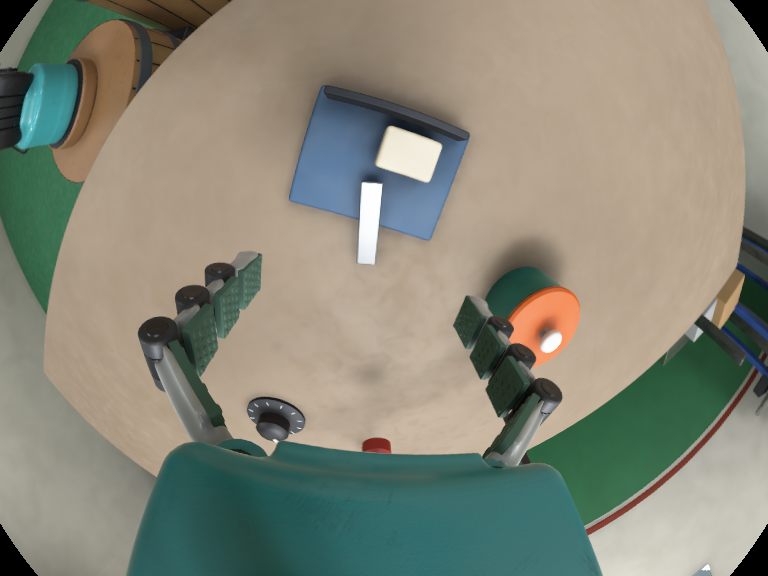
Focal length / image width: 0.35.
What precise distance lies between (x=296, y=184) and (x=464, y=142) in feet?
0.55

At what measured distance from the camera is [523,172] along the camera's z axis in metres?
0.25

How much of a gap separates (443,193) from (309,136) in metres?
0.14

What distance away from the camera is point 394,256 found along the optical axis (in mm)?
288

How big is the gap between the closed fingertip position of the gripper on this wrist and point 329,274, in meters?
0.15

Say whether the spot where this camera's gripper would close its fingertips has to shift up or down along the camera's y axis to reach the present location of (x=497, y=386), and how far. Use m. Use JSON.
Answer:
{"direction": "down", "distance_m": 0.041}

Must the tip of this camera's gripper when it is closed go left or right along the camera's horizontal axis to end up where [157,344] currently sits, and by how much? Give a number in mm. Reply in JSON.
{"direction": "left", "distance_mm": 57}

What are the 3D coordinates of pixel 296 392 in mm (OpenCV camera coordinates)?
(-133, 159, 378)

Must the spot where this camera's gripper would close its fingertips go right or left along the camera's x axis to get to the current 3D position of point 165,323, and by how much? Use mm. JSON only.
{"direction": "left", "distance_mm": 59}

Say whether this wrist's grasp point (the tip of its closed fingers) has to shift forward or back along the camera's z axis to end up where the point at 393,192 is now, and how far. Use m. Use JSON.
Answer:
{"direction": "forward", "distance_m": 0.098}

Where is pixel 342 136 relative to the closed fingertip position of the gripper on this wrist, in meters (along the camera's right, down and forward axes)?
(-0.027, -0.140, 0.070)

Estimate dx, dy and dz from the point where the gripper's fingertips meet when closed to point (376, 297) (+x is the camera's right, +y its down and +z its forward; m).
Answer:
(0.003, 0.009, 0.161)

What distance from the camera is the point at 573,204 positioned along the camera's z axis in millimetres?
268

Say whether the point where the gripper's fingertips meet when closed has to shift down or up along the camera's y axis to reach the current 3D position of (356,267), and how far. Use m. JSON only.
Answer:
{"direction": "up", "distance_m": 0.024}

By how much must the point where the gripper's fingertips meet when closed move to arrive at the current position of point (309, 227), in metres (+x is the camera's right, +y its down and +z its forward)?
(-0.065, -0.064, 0.118)

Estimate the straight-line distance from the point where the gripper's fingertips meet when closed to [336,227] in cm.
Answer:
14.1

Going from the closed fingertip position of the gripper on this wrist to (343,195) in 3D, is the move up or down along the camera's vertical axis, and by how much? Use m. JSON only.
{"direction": "up", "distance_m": 0.090}

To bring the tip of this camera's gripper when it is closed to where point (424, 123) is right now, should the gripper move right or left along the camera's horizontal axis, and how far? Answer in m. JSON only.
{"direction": "right", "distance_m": 0.045}

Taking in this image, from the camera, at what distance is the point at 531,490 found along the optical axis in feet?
0.12

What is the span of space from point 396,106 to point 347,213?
0.364ft
